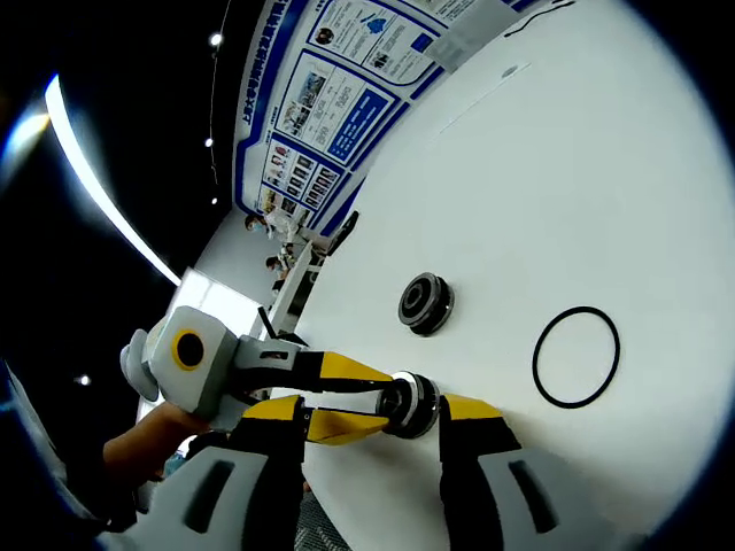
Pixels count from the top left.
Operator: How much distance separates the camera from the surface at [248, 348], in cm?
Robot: 17.2
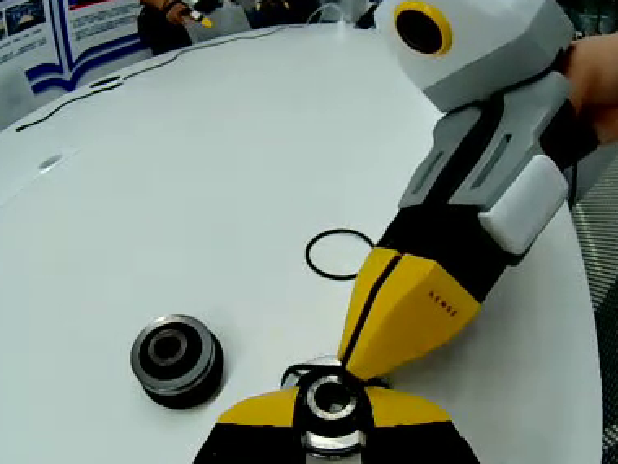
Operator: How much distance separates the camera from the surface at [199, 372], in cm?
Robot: 13.2
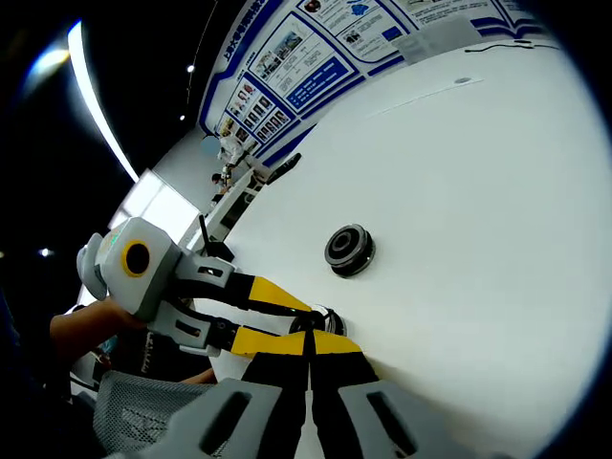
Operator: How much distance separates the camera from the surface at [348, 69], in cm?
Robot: 156.5
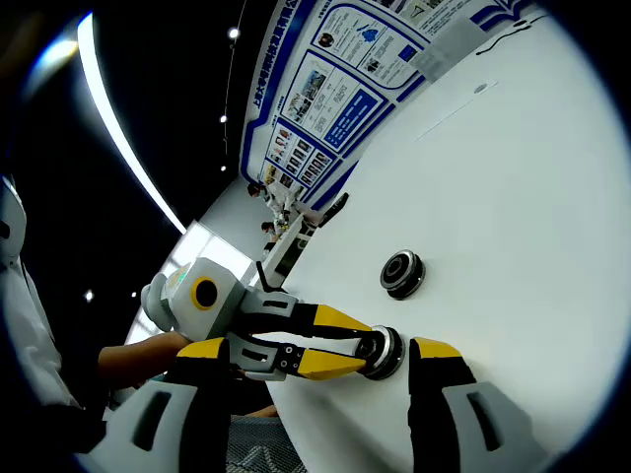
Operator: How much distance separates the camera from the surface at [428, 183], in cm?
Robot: 25.0
